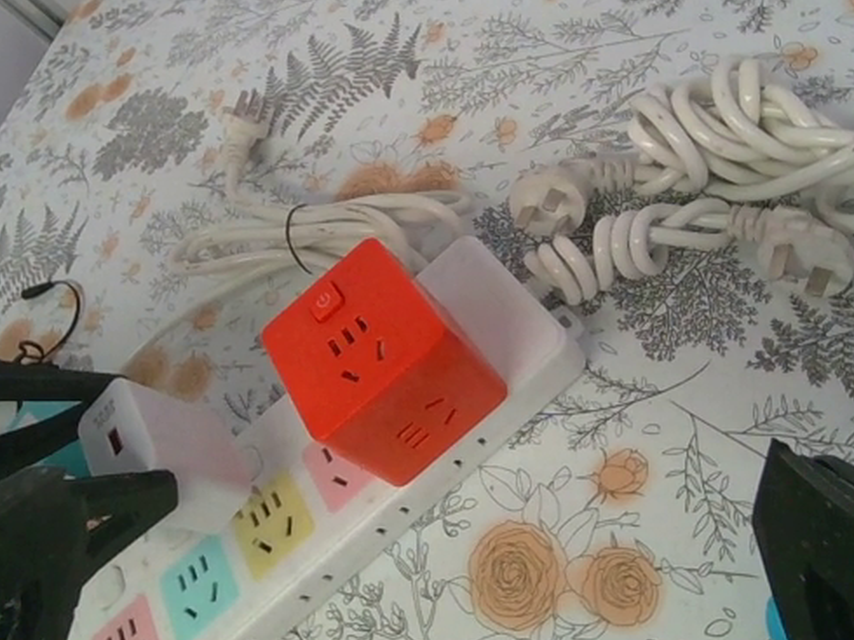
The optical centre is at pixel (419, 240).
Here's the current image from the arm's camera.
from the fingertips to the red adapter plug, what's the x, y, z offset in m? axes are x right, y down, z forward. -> (-0.011, 0.014, 0.153)
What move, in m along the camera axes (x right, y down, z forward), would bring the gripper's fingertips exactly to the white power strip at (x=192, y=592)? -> (-0.098, 0.114, 0.218)
